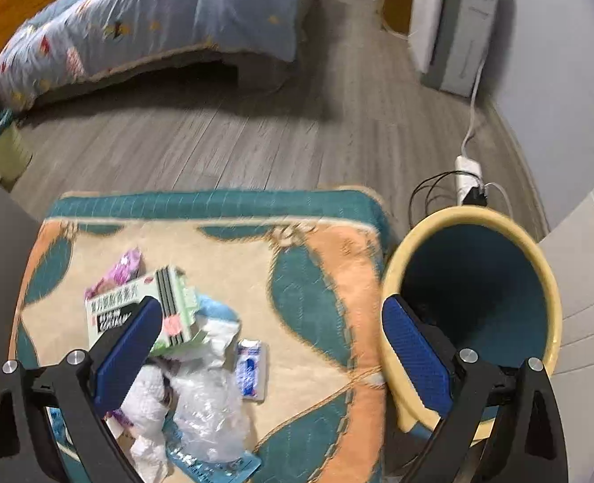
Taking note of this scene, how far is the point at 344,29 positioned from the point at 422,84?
0.644 metres

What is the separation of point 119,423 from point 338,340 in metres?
0.240

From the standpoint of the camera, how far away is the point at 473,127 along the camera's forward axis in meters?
0.752

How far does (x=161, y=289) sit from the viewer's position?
0.215 metres

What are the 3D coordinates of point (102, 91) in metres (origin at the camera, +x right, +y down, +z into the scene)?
(-0.943, -0.732, 0.936)

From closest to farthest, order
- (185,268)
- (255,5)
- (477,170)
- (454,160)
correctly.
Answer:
(185,268) < (255,5) < (477,170) < (454,160)

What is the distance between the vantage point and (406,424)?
0.189 meters

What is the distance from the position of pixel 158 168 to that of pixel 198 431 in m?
0.692

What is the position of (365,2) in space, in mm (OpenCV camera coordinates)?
(615, -1888, 1526)

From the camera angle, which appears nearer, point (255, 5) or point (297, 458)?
point (297, 458)

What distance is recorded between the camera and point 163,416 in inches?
7.33

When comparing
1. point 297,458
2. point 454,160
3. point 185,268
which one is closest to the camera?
point 297,458

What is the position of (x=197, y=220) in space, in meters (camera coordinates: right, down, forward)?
(-0.116, -0.024, 0.305)

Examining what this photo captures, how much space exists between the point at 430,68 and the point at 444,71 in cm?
5.7

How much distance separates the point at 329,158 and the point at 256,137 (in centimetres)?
21.2

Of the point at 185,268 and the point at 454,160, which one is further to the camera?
the point at 454,160

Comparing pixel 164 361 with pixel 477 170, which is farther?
pixel 477 170

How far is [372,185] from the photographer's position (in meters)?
0.633

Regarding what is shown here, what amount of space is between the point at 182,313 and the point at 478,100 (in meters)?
1.209

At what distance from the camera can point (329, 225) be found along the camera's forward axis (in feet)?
0.963

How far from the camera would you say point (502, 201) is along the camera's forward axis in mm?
610

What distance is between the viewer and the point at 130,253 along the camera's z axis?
0.907 feet

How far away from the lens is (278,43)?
60.2 centimetres
